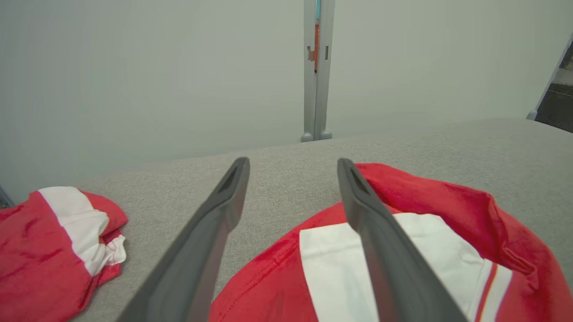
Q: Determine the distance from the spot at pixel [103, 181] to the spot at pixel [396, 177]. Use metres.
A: Best guess: 0.415 meters.
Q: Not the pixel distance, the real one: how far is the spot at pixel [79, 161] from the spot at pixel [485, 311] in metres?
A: Somewhere around 0.887 meters.
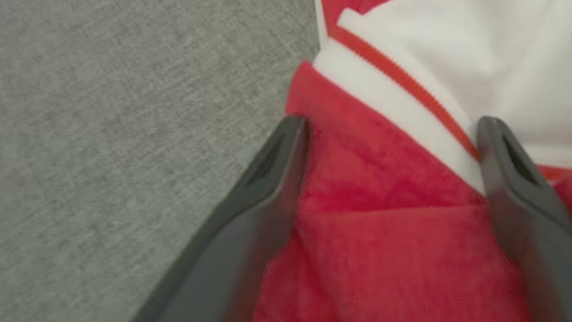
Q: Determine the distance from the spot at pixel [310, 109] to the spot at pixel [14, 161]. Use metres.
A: Best guess: 0.079 meters.
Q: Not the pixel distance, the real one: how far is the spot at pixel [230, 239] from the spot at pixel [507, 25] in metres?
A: Somewhere around 0.082 meters.
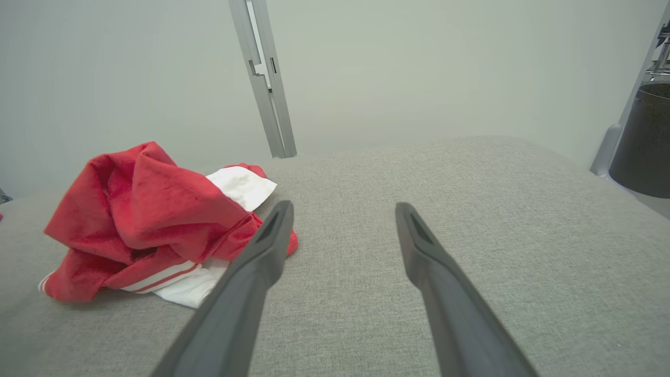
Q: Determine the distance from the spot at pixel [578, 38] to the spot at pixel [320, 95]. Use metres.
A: Best guess: 0.660 meters.
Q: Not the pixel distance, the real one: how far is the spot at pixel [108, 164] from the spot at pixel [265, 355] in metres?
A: Somewhere around 0.180 meters.
